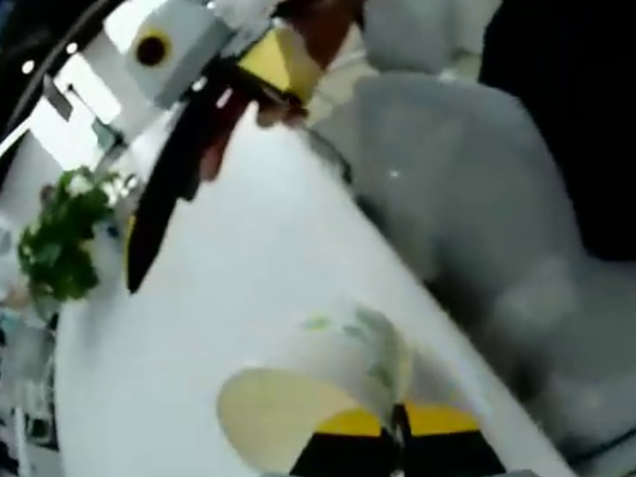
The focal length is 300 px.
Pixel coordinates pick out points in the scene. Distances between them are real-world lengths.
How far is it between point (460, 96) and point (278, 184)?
32.5cm

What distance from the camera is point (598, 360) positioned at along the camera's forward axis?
0.12 m

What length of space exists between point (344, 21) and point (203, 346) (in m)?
0.40

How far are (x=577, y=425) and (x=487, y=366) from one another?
0.336ft

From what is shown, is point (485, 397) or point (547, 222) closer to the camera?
point (547, 222)

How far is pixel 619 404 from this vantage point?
10.0 cm

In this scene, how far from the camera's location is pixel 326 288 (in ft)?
1.08

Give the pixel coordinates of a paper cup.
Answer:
(322,387)

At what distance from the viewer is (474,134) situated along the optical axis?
0.21 meters

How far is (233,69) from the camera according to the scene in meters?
0.17

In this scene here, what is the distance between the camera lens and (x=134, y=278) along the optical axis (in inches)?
6.48

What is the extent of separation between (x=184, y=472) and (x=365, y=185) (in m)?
0.46

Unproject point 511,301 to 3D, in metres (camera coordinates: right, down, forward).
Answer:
(0.159, 0.050, 0.208)

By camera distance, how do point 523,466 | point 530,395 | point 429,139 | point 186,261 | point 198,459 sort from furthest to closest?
point 186,261 → point 198,459 → point 429,139 → point 530,395 → point 523,466

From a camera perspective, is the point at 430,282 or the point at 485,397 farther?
the point at 430,282

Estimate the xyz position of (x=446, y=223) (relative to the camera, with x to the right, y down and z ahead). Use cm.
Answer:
(12.2, -1.6, 27.1)

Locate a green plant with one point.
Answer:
(68, 237)

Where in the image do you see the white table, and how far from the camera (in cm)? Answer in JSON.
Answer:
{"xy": [229, 267], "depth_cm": 43.0}

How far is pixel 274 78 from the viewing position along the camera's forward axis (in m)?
0.19

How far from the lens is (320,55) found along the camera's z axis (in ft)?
0.69
